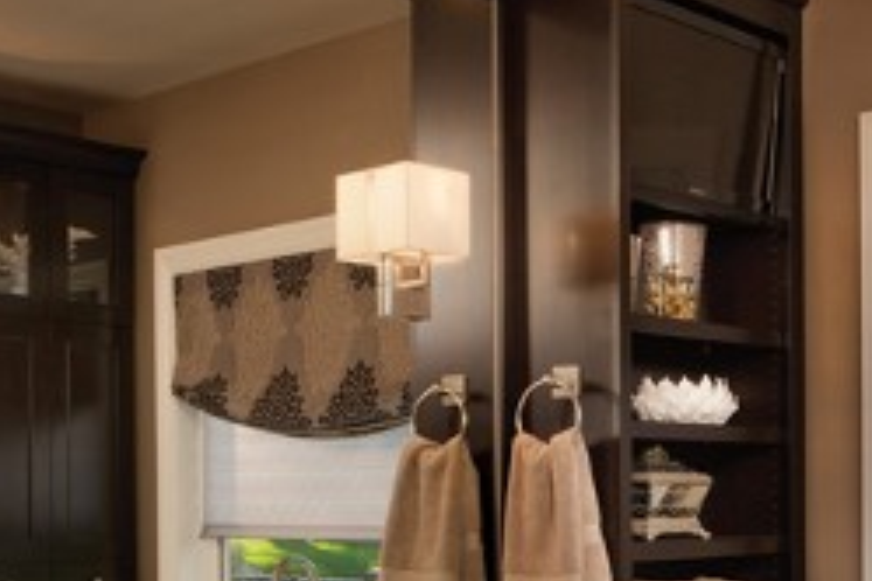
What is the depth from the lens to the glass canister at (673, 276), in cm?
335.5
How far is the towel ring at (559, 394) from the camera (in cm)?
319.2
